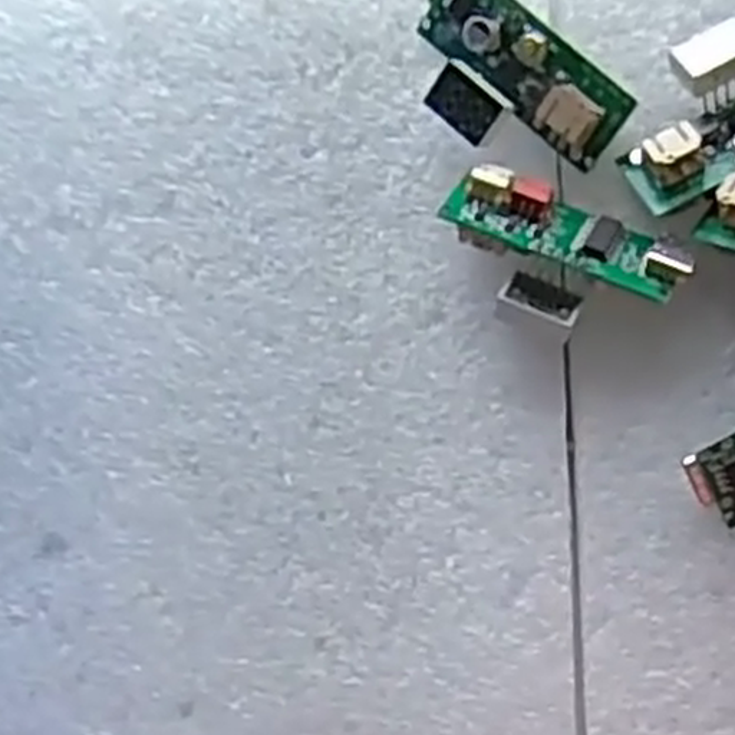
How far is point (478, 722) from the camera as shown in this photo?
6.84 inches

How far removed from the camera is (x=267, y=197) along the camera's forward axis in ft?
0.646

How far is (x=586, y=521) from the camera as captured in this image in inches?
6.94

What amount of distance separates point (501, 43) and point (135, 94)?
0.064 metres

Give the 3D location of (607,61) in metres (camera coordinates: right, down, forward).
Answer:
(0.040, -0.050, 0.189)

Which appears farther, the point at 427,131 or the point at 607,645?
the point at 427,131

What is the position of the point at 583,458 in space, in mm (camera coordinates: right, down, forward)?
(34, 14, 178)

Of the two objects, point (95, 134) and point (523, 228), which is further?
point (95, 134)

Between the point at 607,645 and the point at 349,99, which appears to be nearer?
the point at 607,645

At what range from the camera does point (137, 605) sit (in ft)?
0.615

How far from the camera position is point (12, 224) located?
0.676 feet

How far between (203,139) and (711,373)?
0.309 ft

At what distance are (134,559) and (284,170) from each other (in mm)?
69

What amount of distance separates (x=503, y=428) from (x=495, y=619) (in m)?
0.030

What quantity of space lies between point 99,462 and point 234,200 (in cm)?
4.9

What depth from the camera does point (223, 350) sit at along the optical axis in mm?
193

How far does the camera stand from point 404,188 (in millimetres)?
193

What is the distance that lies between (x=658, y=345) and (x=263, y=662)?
8.0 cm

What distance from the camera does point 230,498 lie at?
0.188 m

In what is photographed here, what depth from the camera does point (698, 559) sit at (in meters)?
0.172

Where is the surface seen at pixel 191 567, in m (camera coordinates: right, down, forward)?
(-0.028, 0.033, 0.187)
